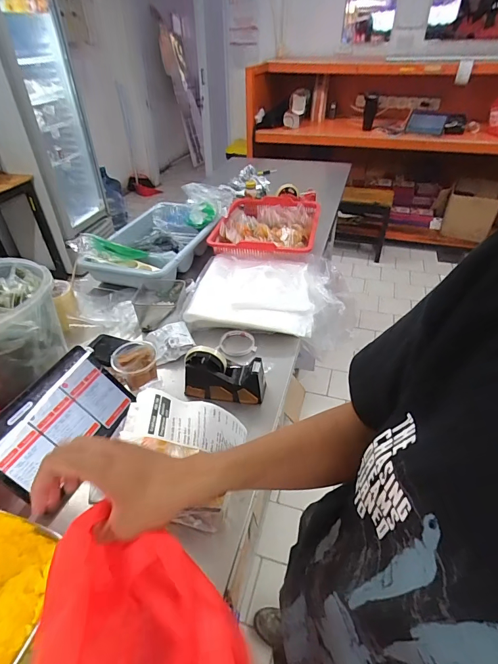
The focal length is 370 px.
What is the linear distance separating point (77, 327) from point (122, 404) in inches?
11.50

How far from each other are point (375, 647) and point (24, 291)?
2.642ft

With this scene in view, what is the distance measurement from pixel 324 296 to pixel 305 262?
15.2cm

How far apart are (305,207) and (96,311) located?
840 millimetres

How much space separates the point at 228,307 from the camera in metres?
0.931

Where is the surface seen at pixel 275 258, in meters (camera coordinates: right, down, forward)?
(0.075, -0.209, 1.062)

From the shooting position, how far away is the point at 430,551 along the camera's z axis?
0.780 ft

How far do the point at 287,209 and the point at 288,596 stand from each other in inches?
47.35

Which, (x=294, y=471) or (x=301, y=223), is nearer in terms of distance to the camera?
(x=294, y=471)

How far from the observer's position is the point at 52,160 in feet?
7.751

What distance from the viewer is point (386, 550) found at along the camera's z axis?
11.44 inches

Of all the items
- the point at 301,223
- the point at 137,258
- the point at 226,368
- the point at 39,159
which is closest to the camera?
the point at 226,368

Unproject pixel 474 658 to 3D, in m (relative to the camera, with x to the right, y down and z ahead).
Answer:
(0.124, 0.180, 0.201)

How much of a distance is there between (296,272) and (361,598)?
2.730 ft

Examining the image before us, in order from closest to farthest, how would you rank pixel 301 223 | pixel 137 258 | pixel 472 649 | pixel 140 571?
pixel 472 649 < pixel 140 571 < pixel 137 258 < pixel 301 223

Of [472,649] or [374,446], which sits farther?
[374,446]

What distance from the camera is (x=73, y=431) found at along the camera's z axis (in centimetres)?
63.9

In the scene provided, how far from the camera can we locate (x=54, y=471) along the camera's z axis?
12.16 inches

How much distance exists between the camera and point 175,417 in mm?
507

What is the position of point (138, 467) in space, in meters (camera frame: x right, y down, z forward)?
(-0.099, 0.121, 0.324)

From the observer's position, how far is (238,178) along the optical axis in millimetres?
1685

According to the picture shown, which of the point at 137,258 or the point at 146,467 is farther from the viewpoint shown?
the point at 137,258

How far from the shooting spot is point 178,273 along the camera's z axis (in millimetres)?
1163
